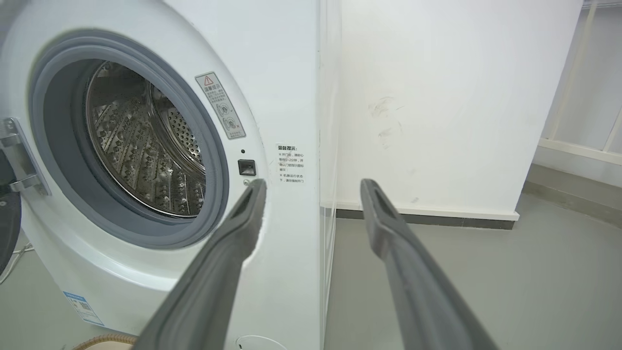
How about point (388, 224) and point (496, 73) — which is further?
point (496, 73)

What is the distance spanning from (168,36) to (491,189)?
3.337ft

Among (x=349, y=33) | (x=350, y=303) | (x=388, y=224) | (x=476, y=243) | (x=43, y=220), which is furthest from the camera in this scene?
(x=476, y=243)

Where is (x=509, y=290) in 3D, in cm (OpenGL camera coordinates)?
(57.3, -33.8, -66.4)

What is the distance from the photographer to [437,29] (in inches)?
27.28

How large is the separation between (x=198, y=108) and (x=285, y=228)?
192 mm

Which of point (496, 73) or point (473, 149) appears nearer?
point (496, 73)

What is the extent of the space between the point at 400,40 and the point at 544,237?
2.895ft

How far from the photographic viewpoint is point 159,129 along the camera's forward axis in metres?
0.751

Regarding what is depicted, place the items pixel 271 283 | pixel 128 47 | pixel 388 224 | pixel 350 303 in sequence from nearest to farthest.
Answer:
pixel 388 224 < pixel 128 47 < pixel 271 283 < pixel 350 303

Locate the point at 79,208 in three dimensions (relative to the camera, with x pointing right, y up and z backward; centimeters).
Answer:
(-41.5, -6.4, -41.6)

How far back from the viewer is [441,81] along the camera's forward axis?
2.446 ft

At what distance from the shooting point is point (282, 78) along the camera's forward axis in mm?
247

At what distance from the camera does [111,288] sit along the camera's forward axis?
0.476 meters

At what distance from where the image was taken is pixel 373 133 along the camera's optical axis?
33.76 inches

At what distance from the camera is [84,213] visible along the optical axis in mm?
418

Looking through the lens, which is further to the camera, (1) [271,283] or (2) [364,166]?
(2) [364,166]

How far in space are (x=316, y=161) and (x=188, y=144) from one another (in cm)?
65.0

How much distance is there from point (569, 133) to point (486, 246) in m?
0.816

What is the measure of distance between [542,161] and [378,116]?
1082mm

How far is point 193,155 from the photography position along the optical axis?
0.777 meters

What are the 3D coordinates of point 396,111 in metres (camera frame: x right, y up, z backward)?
(0.294, 0.209, -0.811)

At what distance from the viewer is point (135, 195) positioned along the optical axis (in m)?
0.513
